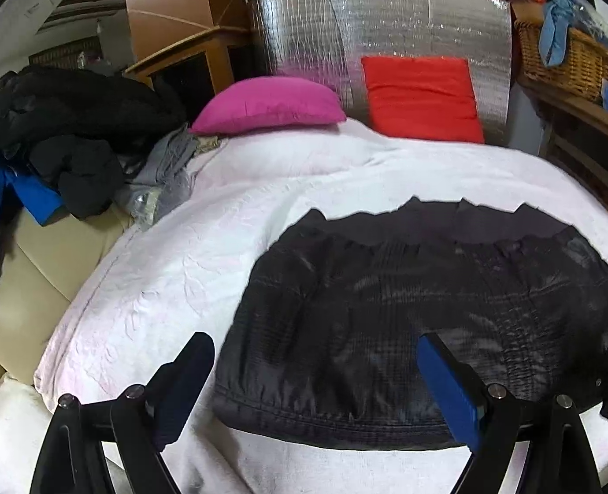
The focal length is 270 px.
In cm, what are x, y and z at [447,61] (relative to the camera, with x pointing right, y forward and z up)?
(52.4, 73.3, 70.2)

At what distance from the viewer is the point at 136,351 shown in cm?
30.5

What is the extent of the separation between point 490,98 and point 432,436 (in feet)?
3.88

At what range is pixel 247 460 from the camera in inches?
7.63

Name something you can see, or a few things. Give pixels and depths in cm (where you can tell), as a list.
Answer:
- wicker basket [566,59]
- pink pillow [266,105]: 60.4 cm
- black quilted garment [425,302]: 21.4 cm
- white bedcover [173,266]: 43.2 cm
- silver foil panel [381,28]
- red cushion [420,96]: 76.9 cm

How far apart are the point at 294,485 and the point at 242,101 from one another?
0.75 meters

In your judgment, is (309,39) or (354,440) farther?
(309,39)

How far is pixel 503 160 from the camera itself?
1.893 ft

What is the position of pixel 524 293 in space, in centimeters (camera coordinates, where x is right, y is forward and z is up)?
(21.4, 19.7, -4.2)

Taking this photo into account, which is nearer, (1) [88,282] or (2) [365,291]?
(2) [365,291]

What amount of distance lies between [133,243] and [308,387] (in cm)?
55.1

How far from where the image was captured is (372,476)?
16.6 centimetres

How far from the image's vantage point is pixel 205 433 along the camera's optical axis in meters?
0.20

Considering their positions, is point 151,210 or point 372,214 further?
point 151,210

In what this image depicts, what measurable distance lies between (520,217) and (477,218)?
0.282 ft

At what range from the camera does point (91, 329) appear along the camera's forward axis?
1.148 ft

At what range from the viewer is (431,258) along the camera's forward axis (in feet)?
0.86

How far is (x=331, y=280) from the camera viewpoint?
281mm
